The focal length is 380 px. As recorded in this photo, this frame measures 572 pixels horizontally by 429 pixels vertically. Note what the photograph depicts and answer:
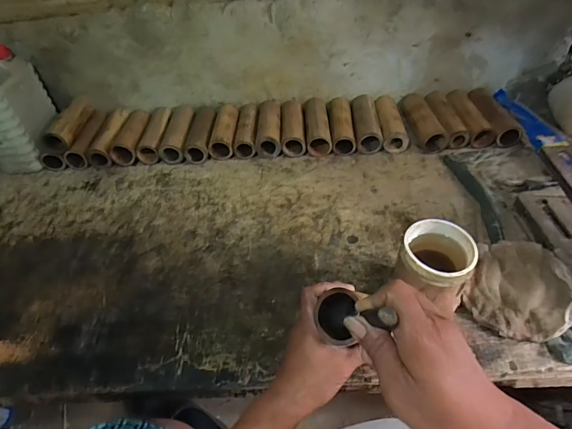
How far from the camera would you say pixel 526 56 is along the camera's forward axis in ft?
2.94

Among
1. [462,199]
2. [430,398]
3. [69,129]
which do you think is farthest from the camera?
[69,129]

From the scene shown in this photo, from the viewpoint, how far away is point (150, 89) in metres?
0.95

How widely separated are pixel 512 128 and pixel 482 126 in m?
0.06

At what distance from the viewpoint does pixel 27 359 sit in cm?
58.1

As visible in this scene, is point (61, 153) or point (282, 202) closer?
point (282, 202)

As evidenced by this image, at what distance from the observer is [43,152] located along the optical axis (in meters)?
0.87

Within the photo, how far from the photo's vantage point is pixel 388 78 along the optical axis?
0.92 meters

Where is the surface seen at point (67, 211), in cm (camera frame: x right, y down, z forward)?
(-45.9, -0.7, 80.0)

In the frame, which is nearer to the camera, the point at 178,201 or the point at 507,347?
the point at 507,347

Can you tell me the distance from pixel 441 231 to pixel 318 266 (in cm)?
21.0

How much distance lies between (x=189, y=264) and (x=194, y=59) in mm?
516

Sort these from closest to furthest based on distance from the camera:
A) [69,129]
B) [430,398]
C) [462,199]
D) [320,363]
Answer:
[430,398], [320,363], [462,199], [69,129]

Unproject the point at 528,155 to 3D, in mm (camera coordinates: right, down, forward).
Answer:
(511, -123, 801)

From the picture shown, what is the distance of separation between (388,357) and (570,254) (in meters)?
0.47

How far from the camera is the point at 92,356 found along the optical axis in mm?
574

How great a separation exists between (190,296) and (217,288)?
45 mm

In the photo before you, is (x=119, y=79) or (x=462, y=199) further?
(x=119, y=79)

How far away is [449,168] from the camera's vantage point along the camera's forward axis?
80.5 centimetres

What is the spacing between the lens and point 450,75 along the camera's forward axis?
93.0 centimetres

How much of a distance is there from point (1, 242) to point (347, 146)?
73.6 cm

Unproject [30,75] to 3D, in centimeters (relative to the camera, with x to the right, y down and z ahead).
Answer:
(-57.8, -31.4, 86.0)

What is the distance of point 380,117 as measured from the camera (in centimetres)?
89.4
